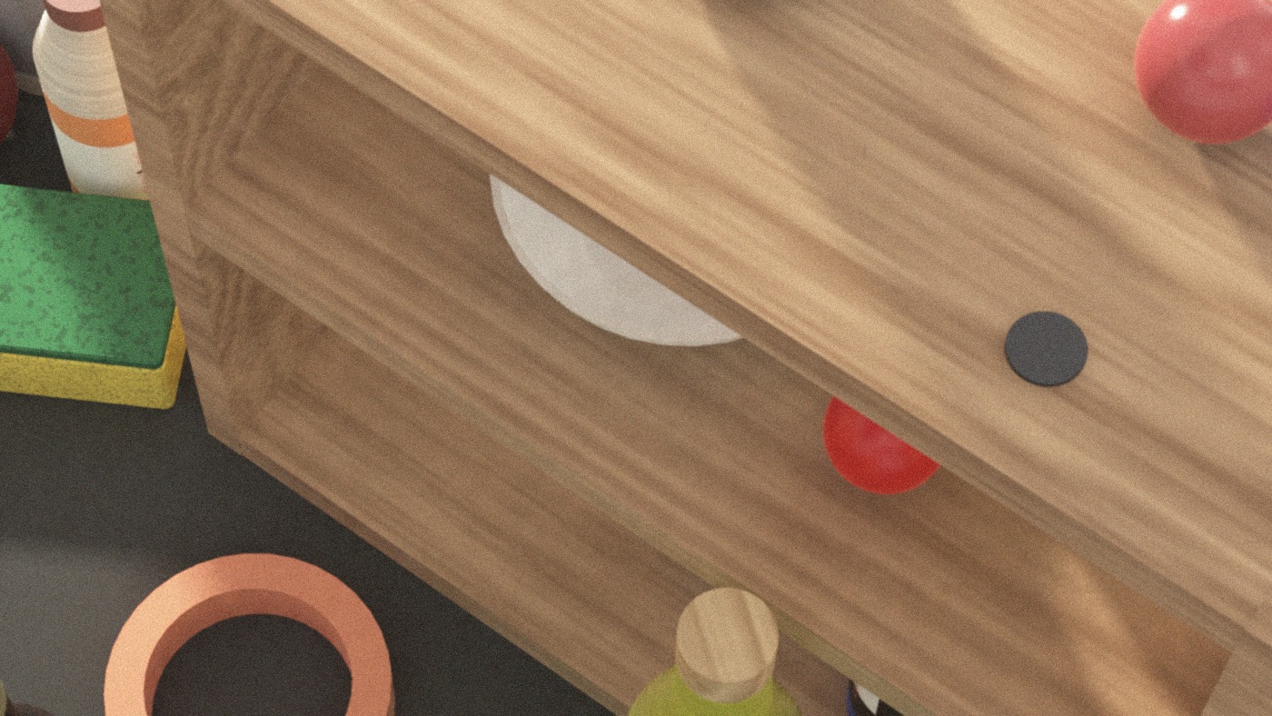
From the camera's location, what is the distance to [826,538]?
37.43 inches

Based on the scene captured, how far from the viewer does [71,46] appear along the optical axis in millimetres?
1110

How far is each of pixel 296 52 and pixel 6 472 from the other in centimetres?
25.0

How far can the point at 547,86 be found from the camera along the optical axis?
82.3cm

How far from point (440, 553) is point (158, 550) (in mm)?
110

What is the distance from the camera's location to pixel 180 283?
1.06m

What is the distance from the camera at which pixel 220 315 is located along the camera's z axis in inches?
42.37

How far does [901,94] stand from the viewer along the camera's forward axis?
2.704 feet

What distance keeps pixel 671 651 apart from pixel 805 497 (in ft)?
0.58

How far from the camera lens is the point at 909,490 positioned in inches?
37.16

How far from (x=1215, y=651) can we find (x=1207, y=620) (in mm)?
177

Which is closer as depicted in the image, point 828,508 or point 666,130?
point 666,130

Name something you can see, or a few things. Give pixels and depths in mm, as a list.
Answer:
- ball (1207, 68): 784 mm

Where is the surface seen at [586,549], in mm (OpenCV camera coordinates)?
(-19, 72, 1135)

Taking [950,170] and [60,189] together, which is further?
[60,189]

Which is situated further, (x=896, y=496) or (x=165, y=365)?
(x=165, y=365)

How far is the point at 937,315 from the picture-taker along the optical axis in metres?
0.79

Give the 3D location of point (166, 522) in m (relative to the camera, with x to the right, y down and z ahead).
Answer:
(-0.180, 0.063, 1.156)
